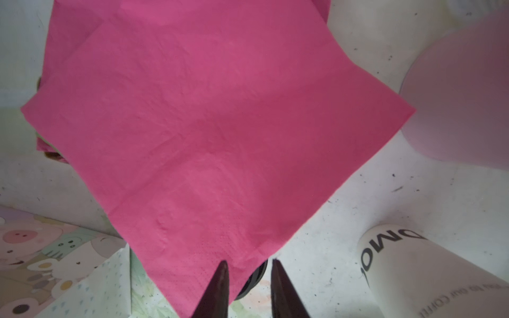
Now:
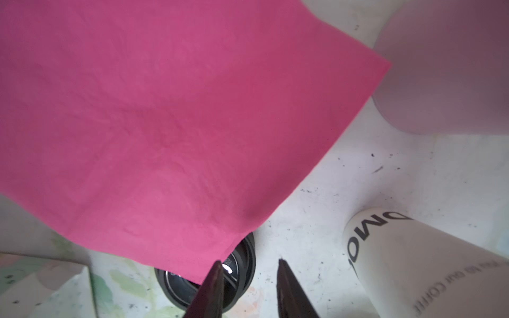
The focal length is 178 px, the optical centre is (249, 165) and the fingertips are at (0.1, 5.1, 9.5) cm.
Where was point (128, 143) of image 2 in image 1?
[179, 146]
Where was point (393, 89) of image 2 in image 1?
[419, 119]
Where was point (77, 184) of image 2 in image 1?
[131, 173]
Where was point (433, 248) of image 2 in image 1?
[442, 267]
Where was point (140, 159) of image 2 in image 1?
[188, 160]
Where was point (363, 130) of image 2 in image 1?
[386, 152]
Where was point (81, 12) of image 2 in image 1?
[158, 37]
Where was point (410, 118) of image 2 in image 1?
[433, 147]
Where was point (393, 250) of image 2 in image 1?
[405, 264]
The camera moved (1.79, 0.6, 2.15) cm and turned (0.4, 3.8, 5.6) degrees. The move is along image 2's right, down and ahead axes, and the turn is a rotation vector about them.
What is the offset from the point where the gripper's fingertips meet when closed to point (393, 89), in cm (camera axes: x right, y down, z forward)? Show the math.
Same point in image 1: (419, 119)
Lens distortion: small, but non-square pixels can throw off triangulation
Depth by eye ≈ 13.0 cm
Right of the camera ≈ 10.5 cm
Down from the camera ≈ -5.2 cm
Offset = (right, down, depth) − fingertips = (10.5, -5.2, 13.0) − (0.1, 5.1, 9.5) = (10.4, -10.3, 3.5) cm
Between the fingers? no
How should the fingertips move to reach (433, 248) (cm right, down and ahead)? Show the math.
Same point in image 1: (442, 267)
Lens distortion: small
With the camera's turn undone = (442, 267) rotated by (-0.4, -3.8, -5.6) degrees = (427, 244)
Disparity in x = 427 − 433 = -6 px, too small to triangulate
Depth by eye ≈ 10.1 cm
Right of the camera ≈ 10.4 cm
Down from the camera ≈ 4.3 cm
Offset = (right, down, depth) − fingertips = (10.4, 4.3, 10.1) − (0.1, 5.1, 9.5) = (10.3, -0.8, 0.6) cm
Between the fingers? no
